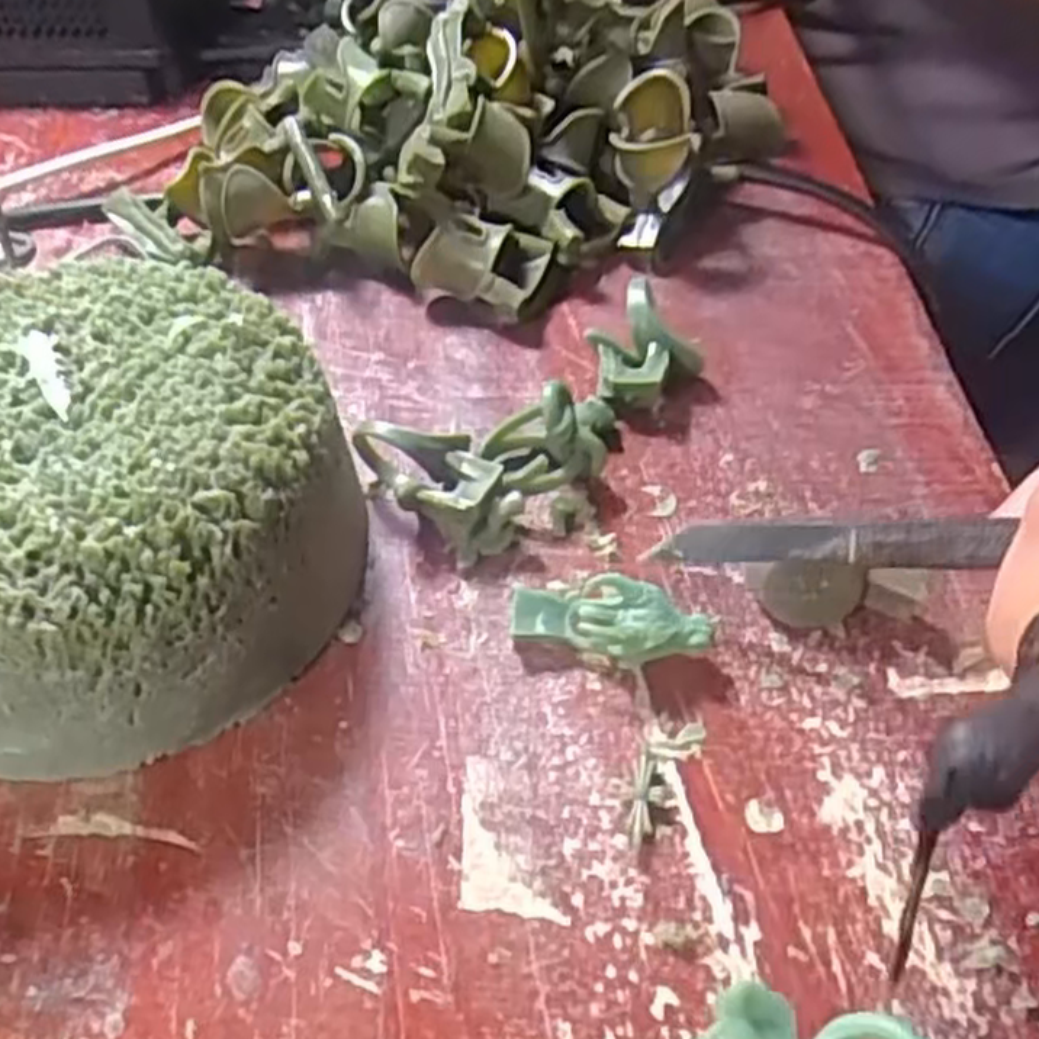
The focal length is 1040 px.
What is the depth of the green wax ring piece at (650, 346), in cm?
25.7
